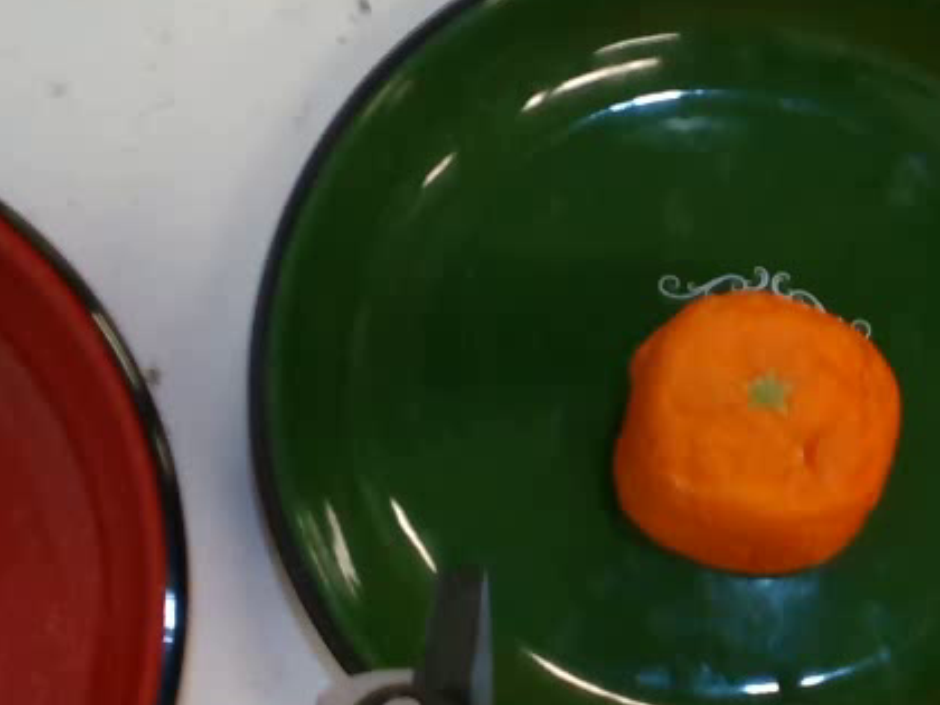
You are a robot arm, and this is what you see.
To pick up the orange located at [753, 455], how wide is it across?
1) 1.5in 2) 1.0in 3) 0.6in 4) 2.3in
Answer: 4
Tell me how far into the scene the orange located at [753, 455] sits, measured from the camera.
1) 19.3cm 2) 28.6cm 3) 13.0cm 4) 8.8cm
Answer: 2
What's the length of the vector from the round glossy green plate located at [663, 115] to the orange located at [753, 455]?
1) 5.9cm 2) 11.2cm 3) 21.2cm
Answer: 2
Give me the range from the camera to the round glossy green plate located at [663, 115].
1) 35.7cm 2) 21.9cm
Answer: 1
